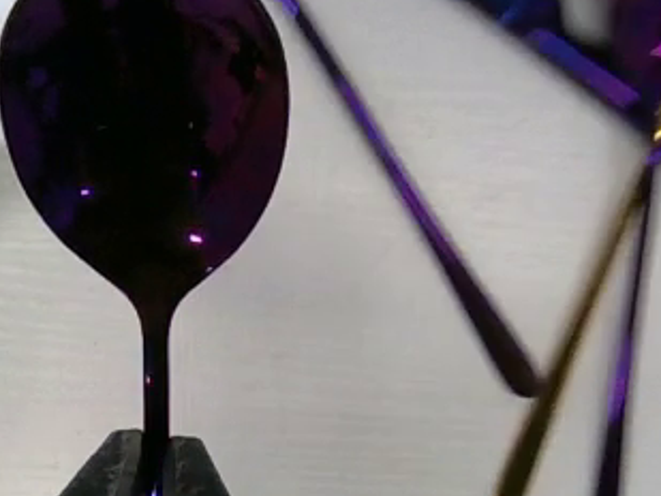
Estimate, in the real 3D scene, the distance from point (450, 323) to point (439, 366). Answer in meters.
0.014
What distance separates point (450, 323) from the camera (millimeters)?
279
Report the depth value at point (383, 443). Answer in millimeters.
279
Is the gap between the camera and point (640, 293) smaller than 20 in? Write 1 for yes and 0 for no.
1
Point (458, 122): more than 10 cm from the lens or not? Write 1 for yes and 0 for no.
1
